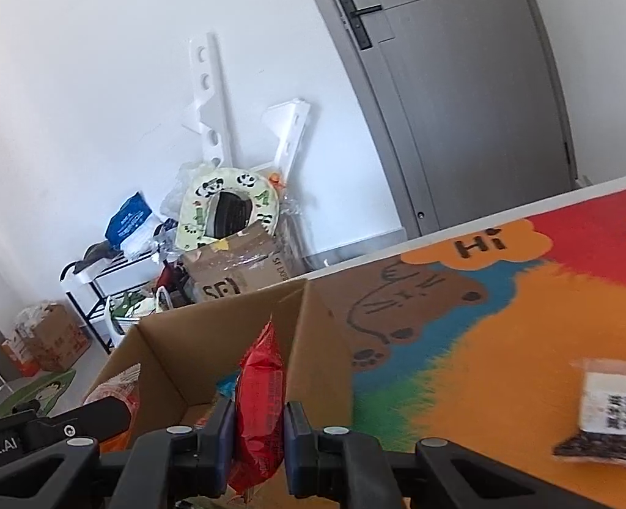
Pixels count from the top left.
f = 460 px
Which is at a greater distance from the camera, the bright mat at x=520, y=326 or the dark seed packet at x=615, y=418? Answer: bright mat
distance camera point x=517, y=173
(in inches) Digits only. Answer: 72.9
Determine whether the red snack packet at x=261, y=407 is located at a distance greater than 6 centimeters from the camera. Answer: Yes
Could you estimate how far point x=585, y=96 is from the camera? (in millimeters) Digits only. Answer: 1453
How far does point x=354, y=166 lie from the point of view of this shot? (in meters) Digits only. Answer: 1.895
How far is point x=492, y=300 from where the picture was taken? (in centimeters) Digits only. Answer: 37.9
